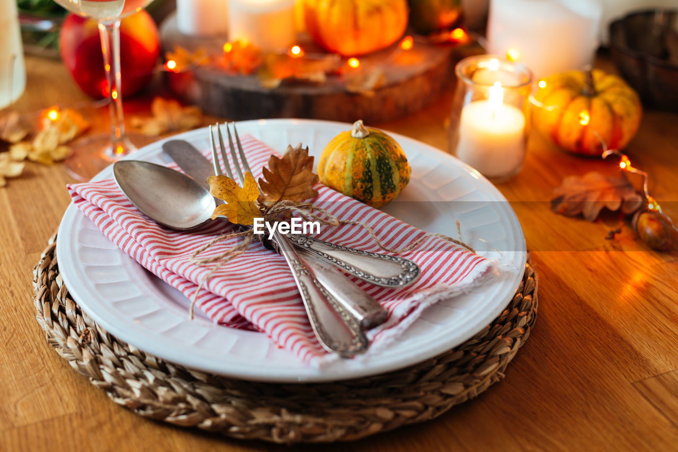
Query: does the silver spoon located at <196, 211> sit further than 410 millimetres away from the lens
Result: Yes.
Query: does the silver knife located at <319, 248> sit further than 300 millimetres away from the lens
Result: Yes.
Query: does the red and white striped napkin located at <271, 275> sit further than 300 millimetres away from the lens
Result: Yes.
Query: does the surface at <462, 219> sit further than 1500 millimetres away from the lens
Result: No.
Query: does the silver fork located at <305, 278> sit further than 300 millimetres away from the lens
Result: Yes.
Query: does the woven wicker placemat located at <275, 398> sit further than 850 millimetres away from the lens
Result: No.
